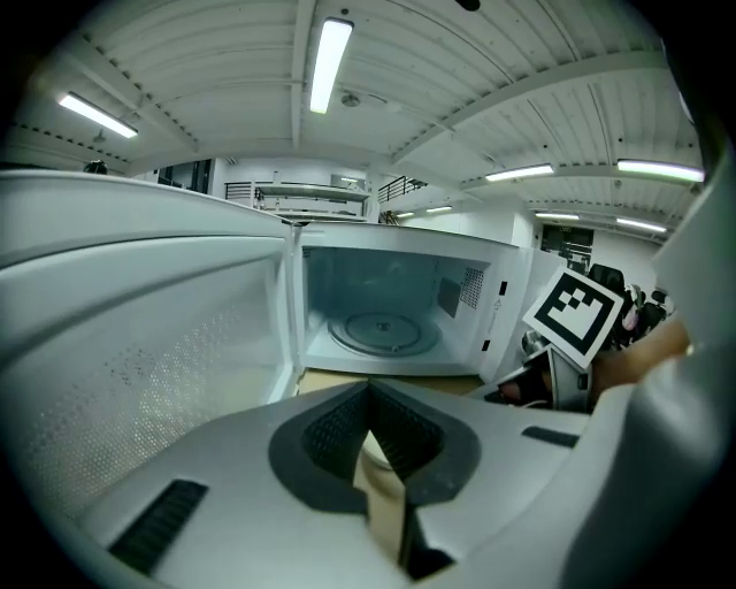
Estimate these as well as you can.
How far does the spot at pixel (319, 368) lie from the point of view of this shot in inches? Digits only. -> 12.4
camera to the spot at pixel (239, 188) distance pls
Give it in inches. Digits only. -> 214.4
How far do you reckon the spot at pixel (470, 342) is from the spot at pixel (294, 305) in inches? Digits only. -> 11.7
